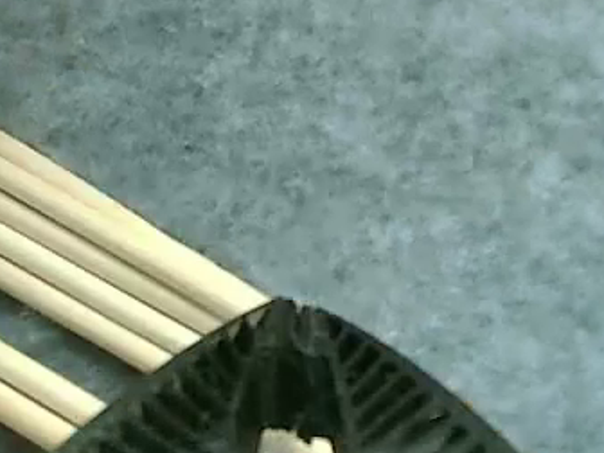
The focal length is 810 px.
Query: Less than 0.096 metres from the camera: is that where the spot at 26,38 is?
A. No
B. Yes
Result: A. No
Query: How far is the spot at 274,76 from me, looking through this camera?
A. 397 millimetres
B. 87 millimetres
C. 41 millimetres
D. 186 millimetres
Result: D. 186 millimetres
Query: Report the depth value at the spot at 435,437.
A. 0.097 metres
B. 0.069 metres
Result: A. 0.097 metres
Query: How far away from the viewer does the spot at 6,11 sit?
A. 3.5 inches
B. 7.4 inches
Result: B. 7.4 inches
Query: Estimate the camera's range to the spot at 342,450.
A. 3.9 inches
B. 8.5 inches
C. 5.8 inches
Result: A. 3.9 inches
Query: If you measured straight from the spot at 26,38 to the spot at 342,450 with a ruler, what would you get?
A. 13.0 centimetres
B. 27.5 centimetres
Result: A. 13.0 centimetres
